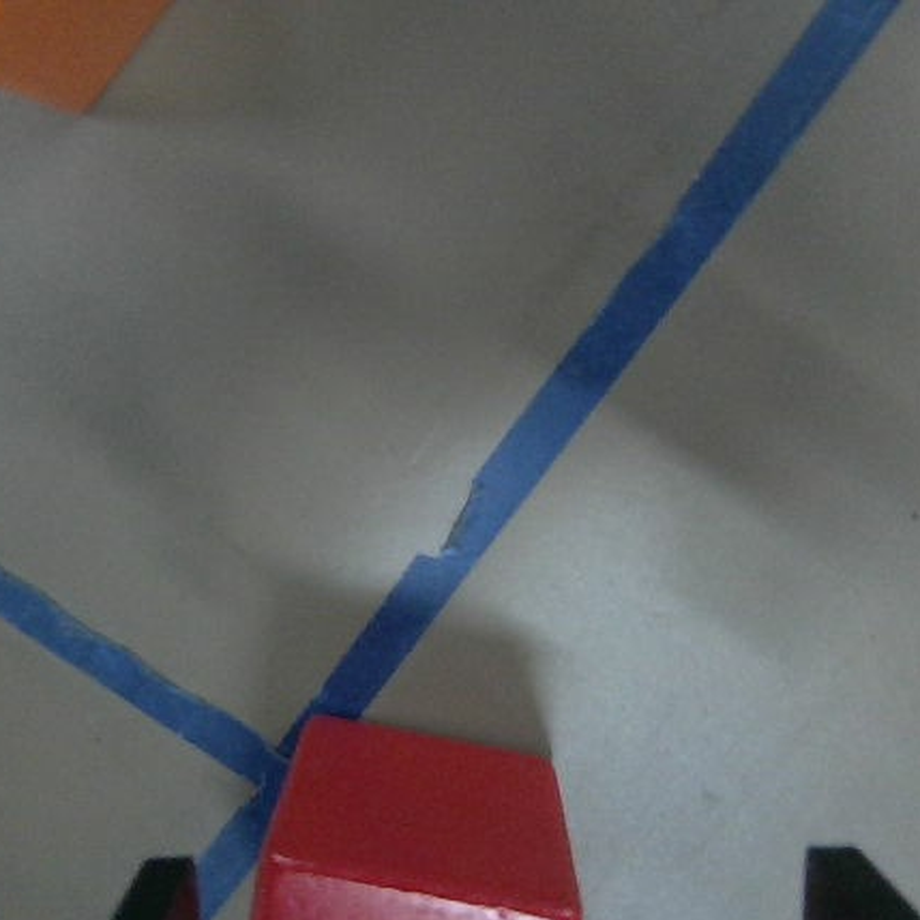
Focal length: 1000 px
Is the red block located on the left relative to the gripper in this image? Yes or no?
Yes.
